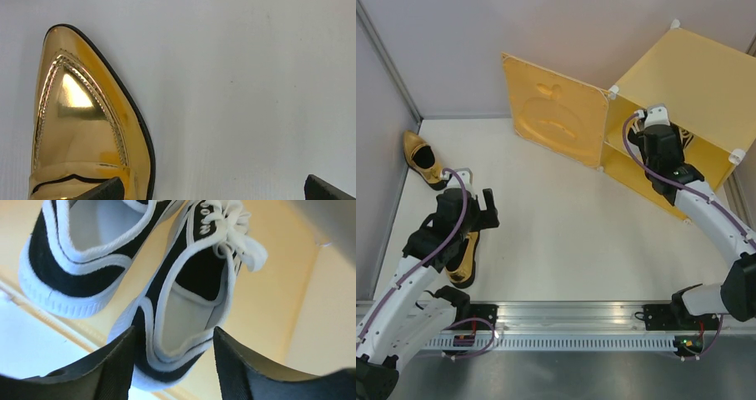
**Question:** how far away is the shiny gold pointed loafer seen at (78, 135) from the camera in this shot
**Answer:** 245 millimetres or so.

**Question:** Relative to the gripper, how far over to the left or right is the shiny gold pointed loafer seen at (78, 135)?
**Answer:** Around 108 millimetres to the left.

